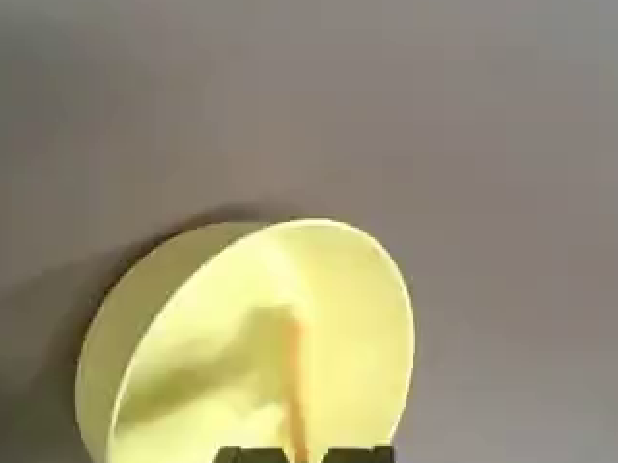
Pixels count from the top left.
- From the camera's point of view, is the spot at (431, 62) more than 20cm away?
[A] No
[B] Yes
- B
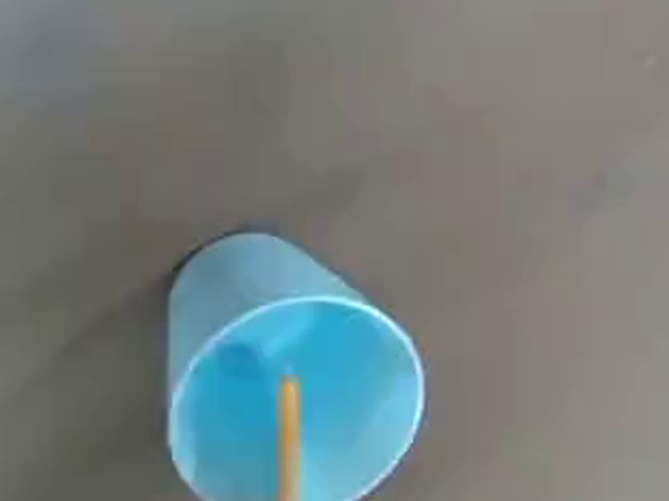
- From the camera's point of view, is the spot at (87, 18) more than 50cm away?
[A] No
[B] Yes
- A
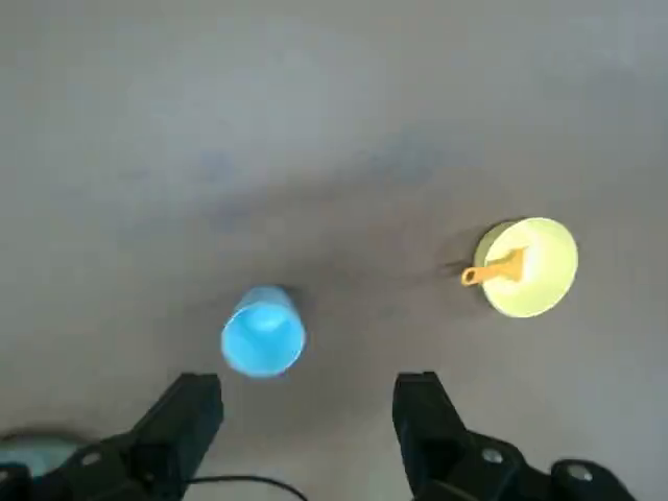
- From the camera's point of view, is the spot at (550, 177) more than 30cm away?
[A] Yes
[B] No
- A
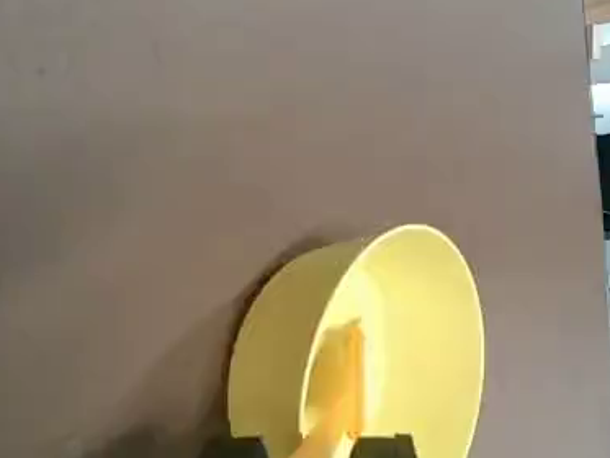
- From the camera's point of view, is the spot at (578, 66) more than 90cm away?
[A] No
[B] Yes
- A
